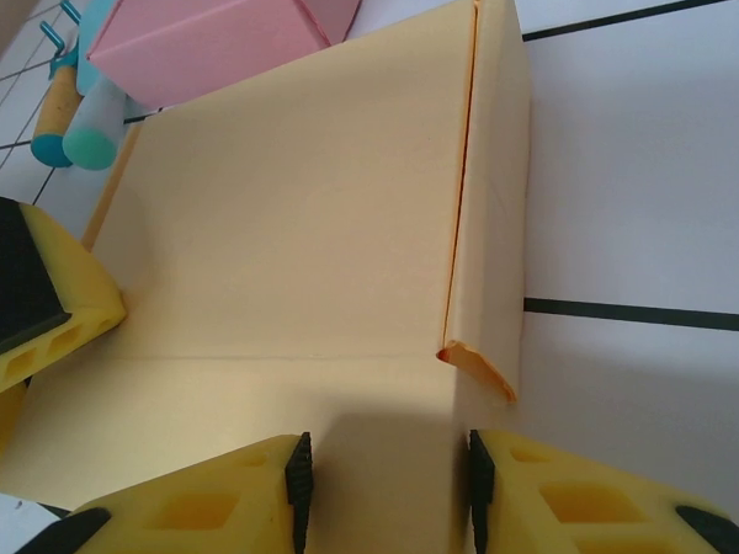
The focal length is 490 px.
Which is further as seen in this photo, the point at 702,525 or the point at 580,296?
the point at 580,296

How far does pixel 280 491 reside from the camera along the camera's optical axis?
0.071 m

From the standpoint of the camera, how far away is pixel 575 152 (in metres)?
0.141

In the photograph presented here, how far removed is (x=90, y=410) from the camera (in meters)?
0.151

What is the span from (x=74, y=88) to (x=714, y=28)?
385 mm

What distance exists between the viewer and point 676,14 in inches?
5.65

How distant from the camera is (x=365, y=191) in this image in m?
0.128

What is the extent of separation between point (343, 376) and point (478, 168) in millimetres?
58

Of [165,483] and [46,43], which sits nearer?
[165,483]

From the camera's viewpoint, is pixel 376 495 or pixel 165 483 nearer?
pixel 165 483

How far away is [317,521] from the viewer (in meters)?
0.096

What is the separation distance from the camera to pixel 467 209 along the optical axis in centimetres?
11.0

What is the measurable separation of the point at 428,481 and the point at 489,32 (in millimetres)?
116

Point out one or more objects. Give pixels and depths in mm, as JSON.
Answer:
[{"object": "box", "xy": [293, 225], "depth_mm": 136}]

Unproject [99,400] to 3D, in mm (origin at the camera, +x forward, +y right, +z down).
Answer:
(151, -84, 38)

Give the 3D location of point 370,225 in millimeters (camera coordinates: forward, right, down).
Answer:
(122, 0, -13)

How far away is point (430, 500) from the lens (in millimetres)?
87

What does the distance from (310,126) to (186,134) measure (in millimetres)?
62
